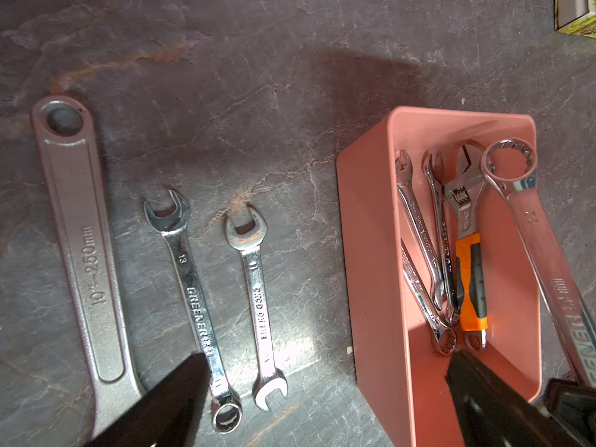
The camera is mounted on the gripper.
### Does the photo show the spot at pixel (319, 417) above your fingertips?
No

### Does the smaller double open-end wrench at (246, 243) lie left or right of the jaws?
Left

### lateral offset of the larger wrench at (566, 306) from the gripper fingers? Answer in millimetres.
Right 136 millimetres

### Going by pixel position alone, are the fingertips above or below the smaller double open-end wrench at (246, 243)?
Below

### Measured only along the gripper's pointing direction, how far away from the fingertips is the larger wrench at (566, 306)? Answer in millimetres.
Approximately 45 millimetres

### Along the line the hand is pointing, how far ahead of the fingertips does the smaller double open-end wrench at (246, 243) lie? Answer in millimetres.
Approximately 97 millimetres

